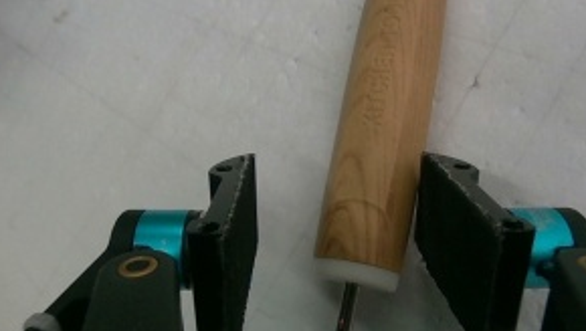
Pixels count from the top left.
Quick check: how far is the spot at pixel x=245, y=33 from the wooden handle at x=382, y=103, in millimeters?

approx 66 mm

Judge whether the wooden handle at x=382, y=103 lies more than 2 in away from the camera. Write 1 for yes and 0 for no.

1

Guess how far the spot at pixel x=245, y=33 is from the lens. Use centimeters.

Its depth is about 15.6 cm.

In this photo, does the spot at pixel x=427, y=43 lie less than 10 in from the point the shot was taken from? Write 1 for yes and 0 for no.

1

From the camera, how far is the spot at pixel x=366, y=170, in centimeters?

Depth: 10.8 cm.

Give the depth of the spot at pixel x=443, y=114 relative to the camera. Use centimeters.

Roughly 11.7 cm from the viewpoint.

